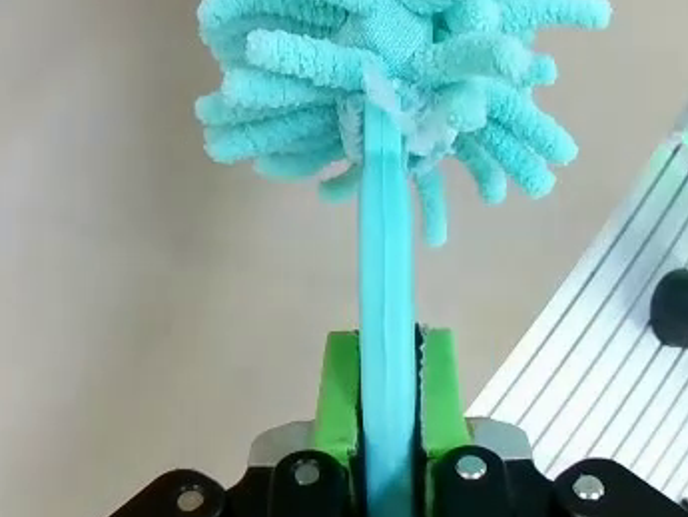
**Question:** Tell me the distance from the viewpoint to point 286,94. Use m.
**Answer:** 0.132 m

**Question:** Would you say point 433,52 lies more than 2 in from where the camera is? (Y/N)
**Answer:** Y

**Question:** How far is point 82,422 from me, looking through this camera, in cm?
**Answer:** 38.3 cm

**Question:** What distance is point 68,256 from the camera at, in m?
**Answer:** 0.378 m

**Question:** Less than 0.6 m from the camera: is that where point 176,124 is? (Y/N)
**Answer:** Y

